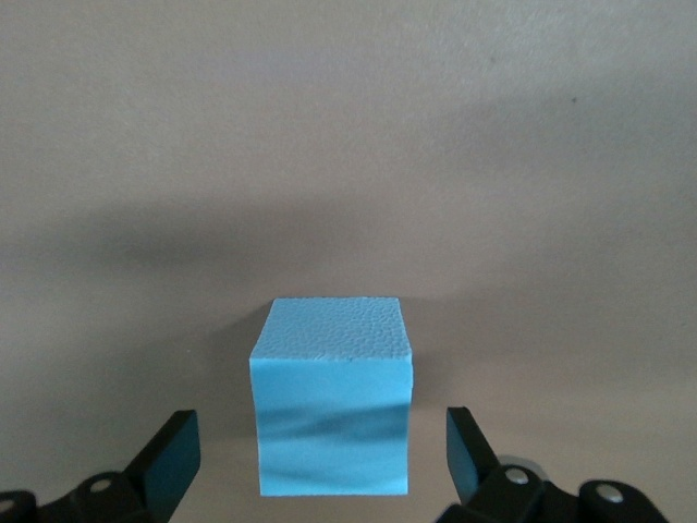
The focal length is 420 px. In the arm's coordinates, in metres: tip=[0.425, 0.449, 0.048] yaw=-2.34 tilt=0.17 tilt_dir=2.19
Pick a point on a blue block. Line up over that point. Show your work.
Blue block: pixel (332, 397)
Where the gripper would land: (323, 416)
Error right in the picture ≈ 0.005 m
Error up in the picture ≈ 0.020 m
Picture right, in the arm's axes = (cos(yaw), sin(yaw)) = (cos(-2.34), sin(-2.34)) = (-0.696, -0.718)
Picture up, in the arm's axes = (-sin(yaw), cos(yaw)) = (0.718, -0.696)
Move = error right × picture right + error up × picture up = 0.005 × (-0.696, -0.718) + 0.020 × (0.718, -0.696) = (0.011, -0.018) m
New position = tip + move = (0.425, 0.449) + (0.011, -0.018) = (0.436, 0.431) m
Distance to move = √(0.011² + (-0.018)²) = 0.021 m
Lined up before the move (within 0.02 m)? 0.021 ≥ 0.02, so no
